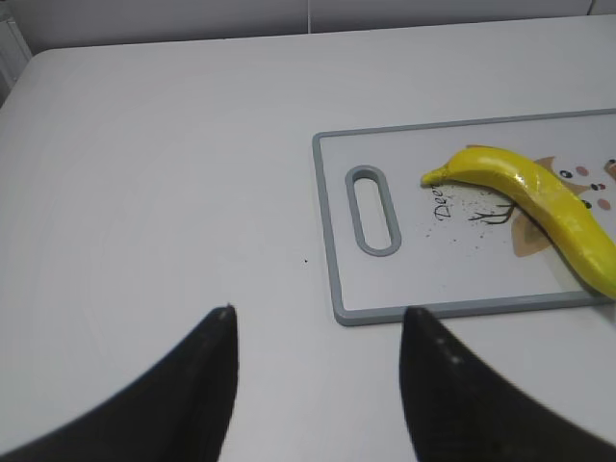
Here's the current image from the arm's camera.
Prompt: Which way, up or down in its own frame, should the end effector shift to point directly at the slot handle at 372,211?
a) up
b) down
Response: b

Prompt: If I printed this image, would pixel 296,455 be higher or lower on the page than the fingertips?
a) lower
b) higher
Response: a

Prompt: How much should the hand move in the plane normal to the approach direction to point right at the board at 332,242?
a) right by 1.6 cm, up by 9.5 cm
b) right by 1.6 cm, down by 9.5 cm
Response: b

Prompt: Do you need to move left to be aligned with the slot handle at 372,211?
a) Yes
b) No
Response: b

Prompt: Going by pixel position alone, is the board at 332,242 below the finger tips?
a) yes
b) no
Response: b

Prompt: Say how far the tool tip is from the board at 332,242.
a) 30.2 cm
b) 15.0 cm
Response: a

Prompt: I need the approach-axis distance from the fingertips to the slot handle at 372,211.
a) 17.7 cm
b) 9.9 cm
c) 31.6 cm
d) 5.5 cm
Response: c

